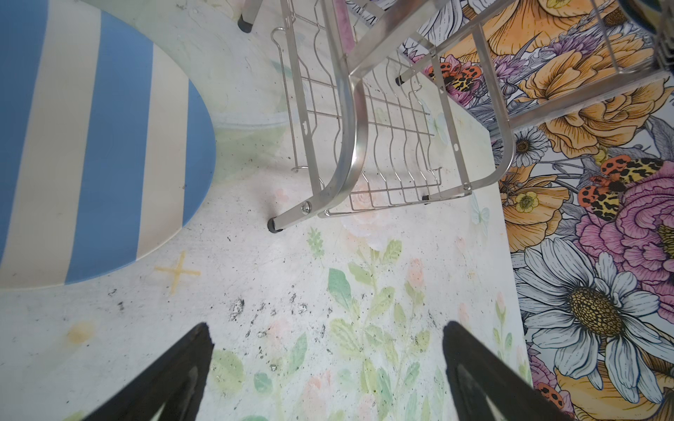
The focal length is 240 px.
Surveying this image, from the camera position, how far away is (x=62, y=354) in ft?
0.498

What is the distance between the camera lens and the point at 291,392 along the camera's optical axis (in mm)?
232

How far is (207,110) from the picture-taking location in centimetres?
22.9

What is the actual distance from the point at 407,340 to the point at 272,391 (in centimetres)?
20.9

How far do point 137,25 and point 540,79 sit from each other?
869 millimetres

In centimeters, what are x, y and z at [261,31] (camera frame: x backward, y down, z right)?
(-30.0, -20.5, -8.6)

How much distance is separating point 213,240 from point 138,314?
0.236ft

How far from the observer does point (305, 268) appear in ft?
0.881

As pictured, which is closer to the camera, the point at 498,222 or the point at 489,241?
the point at 489,241

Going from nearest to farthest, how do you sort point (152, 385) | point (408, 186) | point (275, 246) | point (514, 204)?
point (152, 385) → point (275, 246) → point (408, 186) → point (514, 204)

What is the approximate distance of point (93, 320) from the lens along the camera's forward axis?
163mm

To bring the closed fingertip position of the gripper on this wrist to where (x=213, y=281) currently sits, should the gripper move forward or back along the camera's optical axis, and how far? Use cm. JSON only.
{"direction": "forward", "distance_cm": 11.6}

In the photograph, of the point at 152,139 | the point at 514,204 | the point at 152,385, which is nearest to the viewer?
the point at 152,385

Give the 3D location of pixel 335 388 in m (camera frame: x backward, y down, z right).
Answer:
(-0.261, 0.191, 0.006)

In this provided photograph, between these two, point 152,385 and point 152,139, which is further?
point 152,139

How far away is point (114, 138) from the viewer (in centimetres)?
18.8

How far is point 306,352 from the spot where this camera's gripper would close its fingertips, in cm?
18.3

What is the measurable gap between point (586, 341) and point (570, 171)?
1.350 ft

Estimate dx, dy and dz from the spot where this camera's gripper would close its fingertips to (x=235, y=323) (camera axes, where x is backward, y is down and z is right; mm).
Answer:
(-119, 52, -86)

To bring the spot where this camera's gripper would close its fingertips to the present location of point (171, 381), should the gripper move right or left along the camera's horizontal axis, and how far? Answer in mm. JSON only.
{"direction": "left", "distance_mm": 45}

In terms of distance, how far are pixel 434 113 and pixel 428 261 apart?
0.329m

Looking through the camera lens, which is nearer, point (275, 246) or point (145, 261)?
point (145, 261)

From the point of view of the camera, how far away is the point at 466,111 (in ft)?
2.228

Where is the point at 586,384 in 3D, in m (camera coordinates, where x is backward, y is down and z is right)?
(-0.572, 0.409, 0.622)

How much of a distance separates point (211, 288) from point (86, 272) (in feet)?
0.269

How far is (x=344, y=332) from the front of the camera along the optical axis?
0.282 metres

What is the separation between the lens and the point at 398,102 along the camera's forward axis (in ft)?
1.520
